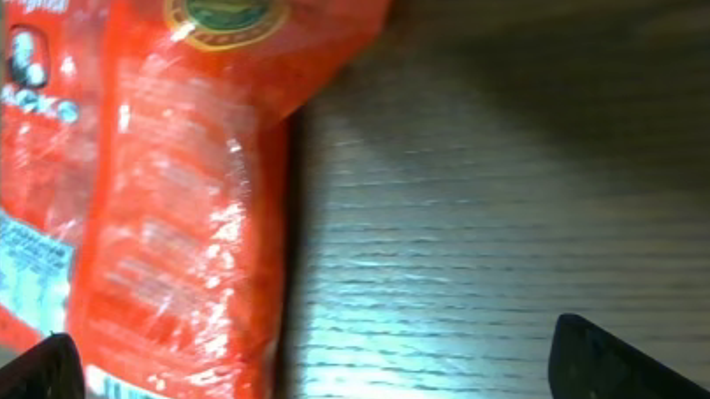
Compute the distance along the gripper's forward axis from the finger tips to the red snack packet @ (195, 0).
Along the gripper's pointing direction, the red snack packet @ (195, 0) lies ahead of the fingertips by 6.7cm.
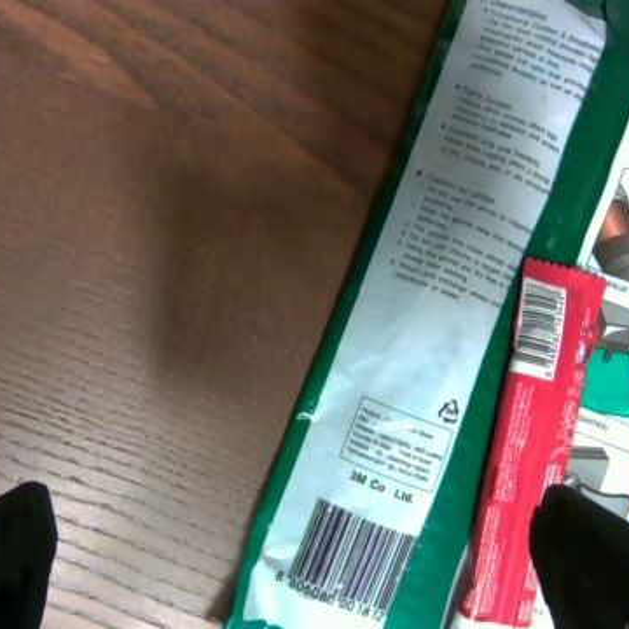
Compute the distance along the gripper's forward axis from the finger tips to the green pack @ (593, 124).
Along the gripper's pointing direction, the green pack @ (593, 124) lies ahead of the fingertips by 13.9cm.
